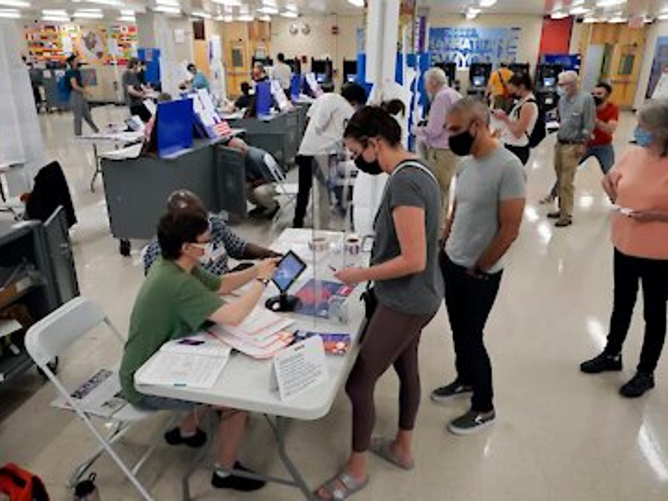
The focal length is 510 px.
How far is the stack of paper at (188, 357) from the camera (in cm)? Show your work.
Opposite edges: (135, 382), (231, 348)
Actual size ≈ 33.7 cm
Apparent size = √((231 − 135)² + (382 − 348)²) = 102 px
Distance from the camera = focal length × actual size ÷ apparent size = 510 × 33.7 ÷ 102 = 168.5 cm
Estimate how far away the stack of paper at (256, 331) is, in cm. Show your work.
Opposite edges: (210, 326), (274, 354)
Actual size ≈ 25.1 cm
Apparent size = √((274 − 210)² + (354 − 326)²) = 70 px
Distance from the camera = focal length × actual size ÷ apparent size = 510 × 25.1 ÷ 70 = 182.9 cm
